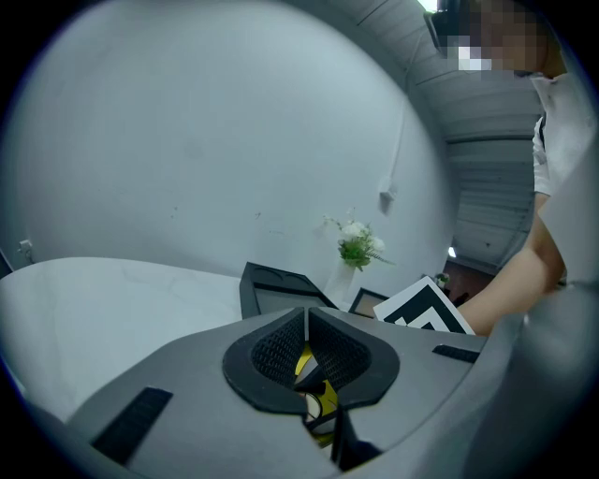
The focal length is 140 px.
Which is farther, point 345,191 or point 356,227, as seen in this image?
point 345,191

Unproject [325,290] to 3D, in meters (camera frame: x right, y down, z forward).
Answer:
(0.081, 0.178, 0.469)

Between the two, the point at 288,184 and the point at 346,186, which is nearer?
the point at 288,184

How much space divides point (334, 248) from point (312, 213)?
179mm

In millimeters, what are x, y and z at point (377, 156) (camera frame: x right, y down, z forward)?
(371, -406, 587)

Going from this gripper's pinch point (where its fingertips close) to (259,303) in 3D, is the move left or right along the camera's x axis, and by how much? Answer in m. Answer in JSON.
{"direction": "left", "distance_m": 0.087}

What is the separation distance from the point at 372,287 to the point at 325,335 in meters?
0.815

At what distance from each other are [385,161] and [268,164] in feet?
1.955

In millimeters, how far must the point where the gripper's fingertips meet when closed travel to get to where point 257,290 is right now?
213

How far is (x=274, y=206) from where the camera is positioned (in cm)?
44.7

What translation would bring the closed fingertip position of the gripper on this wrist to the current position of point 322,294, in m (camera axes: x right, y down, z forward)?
(0.049, 0.099, 0.264)

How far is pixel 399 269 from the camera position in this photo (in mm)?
868

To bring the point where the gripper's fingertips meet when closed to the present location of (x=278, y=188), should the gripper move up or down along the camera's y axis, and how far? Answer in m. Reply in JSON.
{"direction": "up", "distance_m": 0.219}

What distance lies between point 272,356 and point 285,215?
43.1 centimetres

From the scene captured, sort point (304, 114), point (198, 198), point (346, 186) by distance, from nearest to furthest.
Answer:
point (198, 198) < point (304, 114) < point (346, 186)

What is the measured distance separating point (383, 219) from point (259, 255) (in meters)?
0.630

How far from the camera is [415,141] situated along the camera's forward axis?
28.10 inches

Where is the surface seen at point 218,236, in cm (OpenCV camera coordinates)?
(-25.2, -0.9, 39.2)

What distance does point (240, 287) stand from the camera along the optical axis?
372 mm

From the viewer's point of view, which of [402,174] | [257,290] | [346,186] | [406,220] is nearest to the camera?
[257,290]

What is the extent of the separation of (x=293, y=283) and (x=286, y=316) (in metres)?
0.300

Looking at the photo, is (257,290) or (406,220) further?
(406,220)

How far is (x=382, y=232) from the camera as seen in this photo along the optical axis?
696 millimetres

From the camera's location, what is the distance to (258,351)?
0.058 meters

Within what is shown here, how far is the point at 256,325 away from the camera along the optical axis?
0.076 metres

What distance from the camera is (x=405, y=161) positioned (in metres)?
0.691

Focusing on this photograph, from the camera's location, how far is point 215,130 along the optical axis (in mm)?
320
